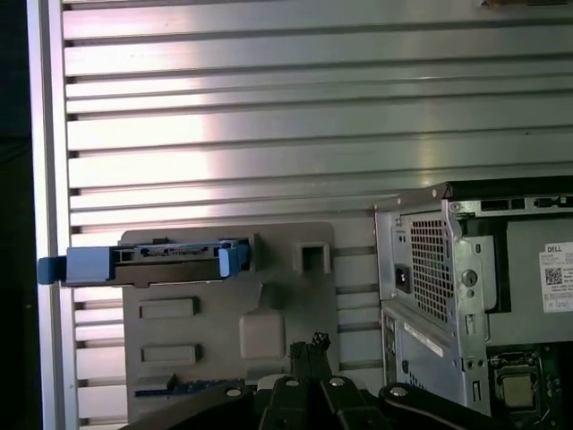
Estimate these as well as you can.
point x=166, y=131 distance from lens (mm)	372
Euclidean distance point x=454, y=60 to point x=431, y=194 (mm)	235
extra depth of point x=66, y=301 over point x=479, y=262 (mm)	161
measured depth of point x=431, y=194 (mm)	227
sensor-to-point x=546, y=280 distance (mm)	217
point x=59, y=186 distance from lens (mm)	369
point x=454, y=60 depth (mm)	379
